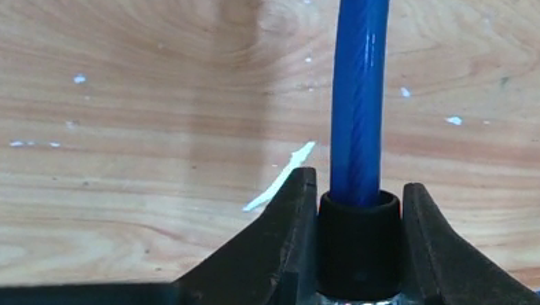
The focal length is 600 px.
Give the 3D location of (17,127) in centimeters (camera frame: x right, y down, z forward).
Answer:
(-7.2, -0.8, 18.5)

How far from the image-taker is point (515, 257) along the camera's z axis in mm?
263

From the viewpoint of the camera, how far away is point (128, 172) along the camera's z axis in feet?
0.652

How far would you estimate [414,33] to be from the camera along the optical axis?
0.673 ft

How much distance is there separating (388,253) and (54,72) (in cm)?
11.3

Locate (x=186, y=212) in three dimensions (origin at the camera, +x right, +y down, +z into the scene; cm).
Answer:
(-2.7, 2.0, 21.0)

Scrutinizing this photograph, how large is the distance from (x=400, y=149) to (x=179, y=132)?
0.270 ft

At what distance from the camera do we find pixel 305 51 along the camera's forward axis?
0.198 meters

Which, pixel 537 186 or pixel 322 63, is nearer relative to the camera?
pixel 322 63

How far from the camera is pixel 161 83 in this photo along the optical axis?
0.190 m

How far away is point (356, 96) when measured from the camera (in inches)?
4.88

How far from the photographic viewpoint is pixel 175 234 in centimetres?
21.2

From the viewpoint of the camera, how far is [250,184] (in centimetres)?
21.2

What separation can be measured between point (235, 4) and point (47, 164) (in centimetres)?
7.4

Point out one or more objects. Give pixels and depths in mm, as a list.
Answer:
- black collar [360, 245]: 123 mm

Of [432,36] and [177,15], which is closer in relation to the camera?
[177,15]

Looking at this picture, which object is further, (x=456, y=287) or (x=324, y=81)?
(x=324, y=81)
